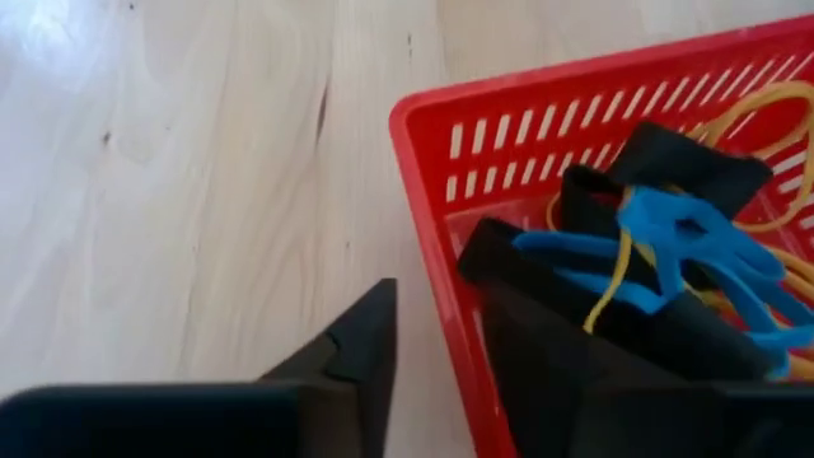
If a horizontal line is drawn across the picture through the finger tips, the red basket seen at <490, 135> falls above it.
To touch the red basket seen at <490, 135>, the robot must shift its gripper 0.5 inches to the right, 1.5 inches up and 0.8 inches forward.
